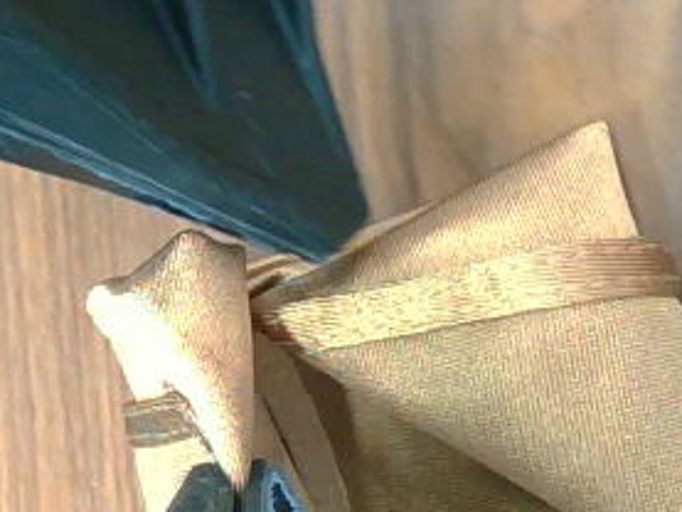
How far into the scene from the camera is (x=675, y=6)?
15.6 cm

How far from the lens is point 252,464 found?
133 mm

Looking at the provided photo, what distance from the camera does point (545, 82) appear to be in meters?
0.166

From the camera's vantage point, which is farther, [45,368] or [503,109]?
[45,368]

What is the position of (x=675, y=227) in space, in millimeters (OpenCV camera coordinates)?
(50, -4, 151)

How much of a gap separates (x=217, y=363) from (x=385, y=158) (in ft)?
0.210

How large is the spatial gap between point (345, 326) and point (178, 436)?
1.25 inches

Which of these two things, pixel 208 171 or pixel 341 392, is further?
pixel 341 392

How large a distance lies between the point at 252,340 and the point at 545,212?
0.046 metres

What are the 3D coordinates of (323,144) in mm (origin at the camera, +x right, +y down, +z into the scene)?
(-3, -16, 143)

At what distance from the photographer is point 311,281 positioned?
14.4 centimetres

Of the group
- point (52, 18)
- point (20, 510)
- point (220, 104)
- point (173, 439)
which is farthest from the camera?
point (20, 510)

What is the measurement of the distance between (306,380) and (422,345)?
0.76 inches

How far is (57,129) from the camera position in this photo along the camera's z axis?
0.114 m

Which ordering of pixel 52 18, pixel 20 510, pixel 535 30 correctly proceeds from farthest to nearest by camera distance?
pixel 20 510
pixel 535 30
pixel 52 18

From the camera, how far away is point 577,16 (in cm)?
16.4

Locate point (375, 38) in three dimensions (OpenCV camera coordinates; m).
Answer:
(0.006, -0.040, 0.186)

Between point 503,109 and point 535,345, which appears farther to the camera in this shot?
point 503,109

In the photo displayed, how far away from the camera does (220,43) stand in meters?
0.127

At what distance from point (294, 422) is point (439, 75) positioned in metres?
0.071

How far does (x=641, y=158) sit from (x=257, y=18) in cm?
6.3

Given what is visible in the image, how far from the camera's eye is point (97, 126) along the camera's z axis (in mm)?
113

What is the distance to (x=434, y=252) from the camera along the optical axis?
0.475 ft
